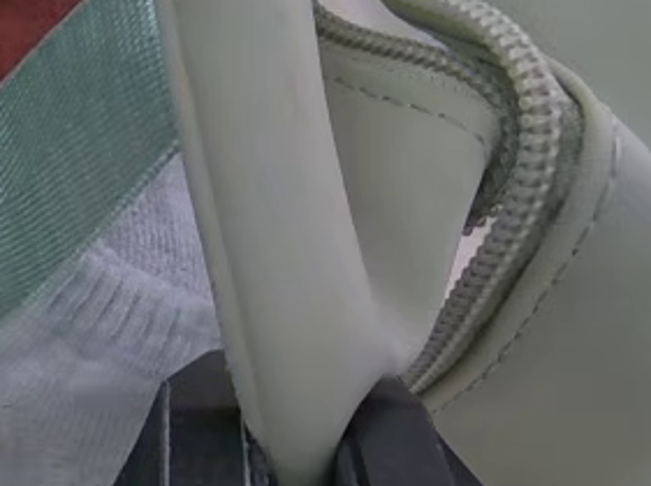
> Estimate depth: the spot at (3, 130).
Roughly 0.102 metres from the viewpoint.
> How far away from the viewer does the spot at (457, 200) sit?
Its depth is about 0.089 metres.
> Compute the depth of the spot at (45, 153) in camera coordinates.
0.102 metres from the camera.
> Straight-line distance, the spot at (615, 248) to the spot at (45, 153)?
About 0.061 metres.
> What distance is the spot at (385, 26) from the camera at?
0.096 metres or so.
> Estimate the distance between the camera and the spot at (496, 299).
It's roughly 0.093 metres from the lens.
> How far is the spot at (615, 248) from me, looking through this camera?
0.095 metres or so.
